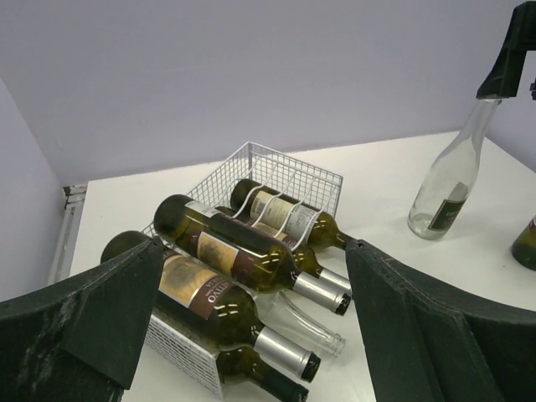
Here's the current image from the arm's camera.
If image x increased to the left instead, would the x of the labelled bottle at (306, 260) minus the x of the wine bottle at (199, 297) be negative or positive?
negative
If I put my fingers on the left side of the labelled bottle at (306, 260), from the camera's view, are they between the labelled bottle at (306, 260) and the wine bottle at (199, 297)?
yes
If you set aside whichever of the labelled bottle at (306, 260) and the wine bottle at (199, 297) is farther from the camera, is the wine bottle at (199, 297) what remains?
yes
